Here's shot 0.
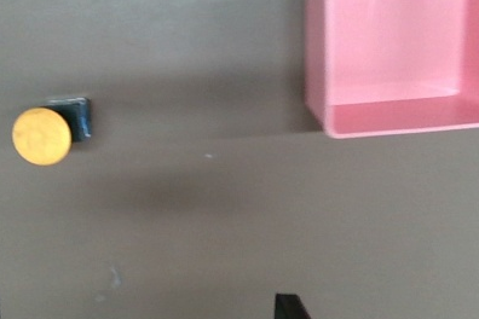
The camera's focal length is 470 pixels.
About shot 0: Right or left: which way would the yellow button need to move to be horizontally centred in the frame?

right

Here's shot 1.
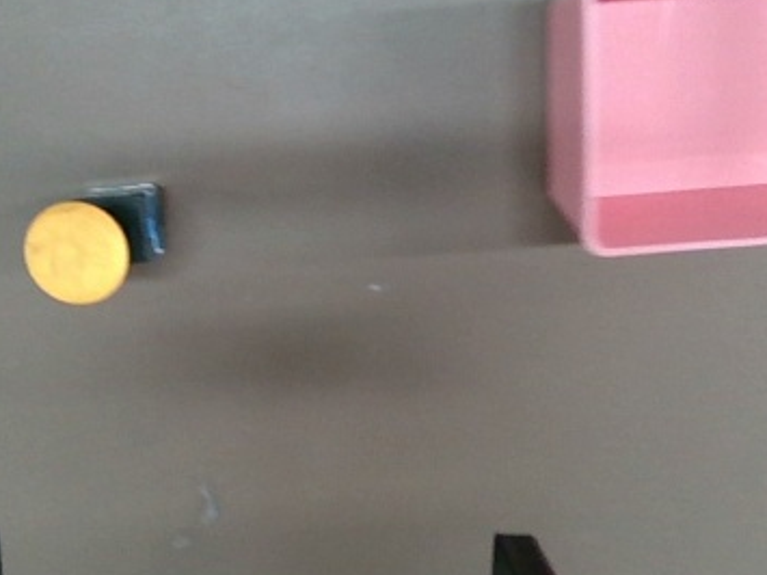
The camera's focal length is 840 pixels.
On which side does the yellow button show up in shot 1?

left

